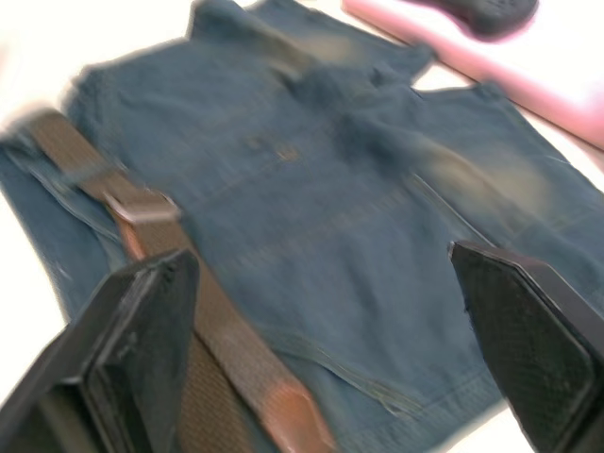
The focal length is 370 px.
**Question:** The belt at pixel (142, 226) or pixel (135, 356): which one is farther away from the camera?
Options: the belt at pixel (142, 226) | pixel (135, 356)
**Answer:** the belt at pixel (142, 226)

